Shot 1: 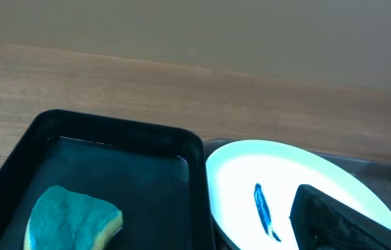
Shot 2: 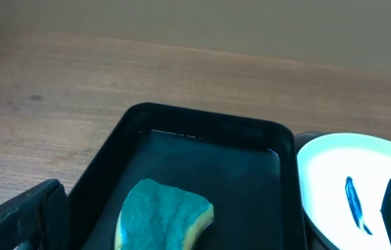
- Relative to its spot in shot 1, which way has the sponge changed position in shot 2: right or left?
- right
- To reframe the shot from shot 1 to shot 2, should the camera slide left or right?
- left
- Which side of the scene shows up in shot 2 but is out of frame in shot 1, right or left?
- left
